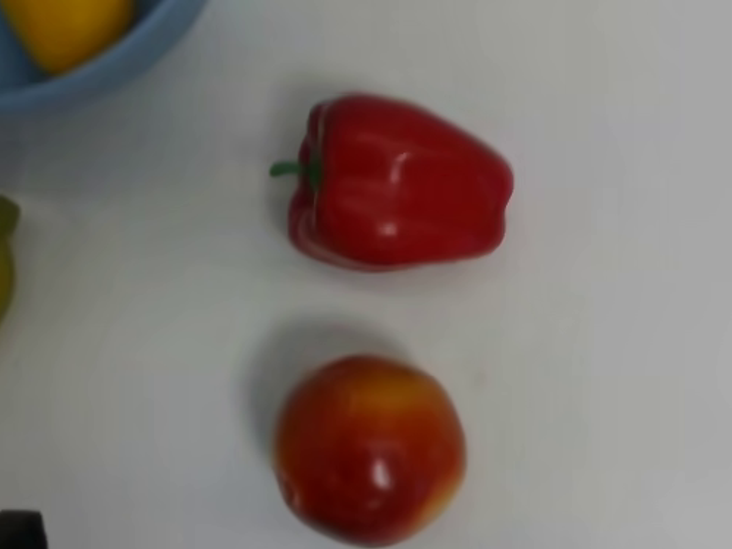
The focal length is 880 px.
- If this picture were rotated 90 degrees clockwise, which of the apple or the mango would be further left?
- the apple
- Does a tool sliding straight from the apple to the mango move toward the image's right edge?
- no
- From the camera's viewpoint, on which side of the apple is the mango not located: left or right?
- right
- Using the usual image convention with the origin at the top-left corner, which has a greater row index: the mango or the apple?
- the apple
